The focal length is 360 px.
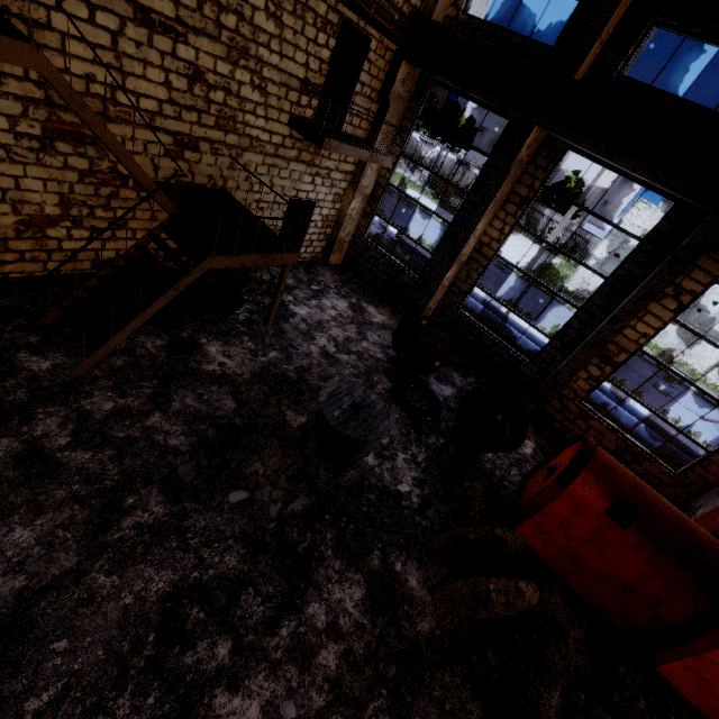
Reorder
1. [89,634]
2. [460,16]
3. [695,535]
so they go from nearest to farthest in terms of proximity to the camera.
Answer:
[89,634]
[695,535]
[460,16]

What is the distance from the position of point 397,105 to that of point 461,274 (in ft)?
17.9

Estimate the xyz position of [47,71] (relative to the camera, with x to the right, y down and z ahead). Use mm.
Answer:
(-4106, -3795, 4734)

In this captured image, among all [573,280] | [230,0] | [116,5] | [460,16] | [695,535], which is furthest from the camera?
[573,280]

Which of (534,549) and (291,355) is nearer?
(534,549)

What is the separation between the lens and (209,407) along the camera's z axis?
6.71 meters

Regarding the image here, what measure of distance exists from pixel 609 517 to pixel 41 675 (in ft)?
26.7

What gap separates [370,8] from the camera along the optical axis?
865cm

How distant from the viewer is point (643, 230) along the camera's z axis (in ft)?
86.8

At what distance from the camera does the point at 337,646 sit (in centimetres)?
479

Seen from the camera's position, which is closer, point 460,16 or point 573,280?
point 460,16

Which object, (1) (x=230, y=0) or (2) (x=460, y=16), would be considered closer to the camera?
(1) (x=230, y=0)

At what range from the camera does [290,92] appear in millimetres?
8719

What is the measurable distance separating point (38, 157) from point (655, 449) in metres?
17.9

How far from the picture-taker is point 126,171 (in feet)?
24.2

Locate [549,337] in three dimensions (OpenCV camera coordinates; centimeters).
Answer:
(549, -63, 1037)

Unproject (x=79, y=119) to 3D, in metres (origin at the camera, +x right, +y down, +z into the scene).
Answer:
(-4.96, -4.24, 6.36)

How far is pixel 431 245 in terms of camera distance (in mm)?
22469

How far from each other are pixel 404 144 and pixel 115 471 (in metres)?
11.8

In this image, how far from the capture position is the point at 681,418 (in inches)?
727

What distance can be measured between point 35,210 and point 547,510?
1124 centimetres

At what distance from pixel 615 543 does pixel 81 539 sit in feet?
27.1

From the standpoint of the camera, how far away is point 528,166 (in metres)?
9.62
